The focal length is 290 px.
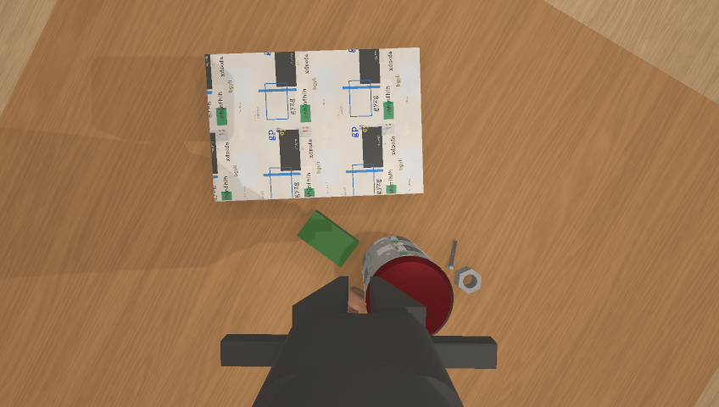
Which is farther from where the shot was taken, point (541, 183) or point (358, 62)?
point (541, 183)

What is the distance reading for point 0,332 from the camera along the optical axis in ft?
1.124

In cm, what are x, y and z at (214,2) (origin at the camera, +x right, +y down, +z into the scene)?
(-16.4, -22.8, 32.7)

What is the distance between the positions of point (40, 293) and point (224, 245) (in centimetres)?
22.5

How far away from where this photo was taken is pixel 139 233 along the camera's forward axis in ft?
1.113

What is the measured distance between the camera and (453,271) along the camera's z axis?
0.348m

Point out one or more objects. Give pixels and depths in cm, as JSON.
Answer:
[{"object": "book", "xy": [314, 124], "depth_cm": 31.9}, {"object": "can", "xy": [410, 277], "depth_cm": 23.5}, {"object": "block", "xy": [328, 238], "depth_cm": 32.5}, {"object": "nut", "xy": [472, 284], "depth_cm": 34.2}, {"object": "bolt", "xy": [452, 255], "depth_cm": 34.1}]

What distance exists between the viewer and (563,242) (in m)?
0.348

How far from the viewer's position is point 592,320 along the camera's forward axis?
0.354m

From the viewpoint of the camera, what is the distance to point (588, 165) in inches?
13.54

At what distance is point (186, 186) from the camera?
1.107 ft

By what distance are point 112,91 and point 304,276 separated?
308 mm

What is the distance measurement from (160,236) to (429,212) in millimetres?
319

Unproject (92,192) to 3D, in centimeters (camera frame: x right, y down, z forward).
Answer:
(-31.1, -1.2, 33.6)

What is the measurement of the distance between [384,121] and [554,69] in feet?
0.695

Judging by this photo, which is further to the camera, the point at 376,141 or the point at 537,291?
the point at 537,291

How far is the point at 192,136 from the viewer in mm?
335

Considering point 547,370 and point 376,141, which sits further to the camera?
point 547,370
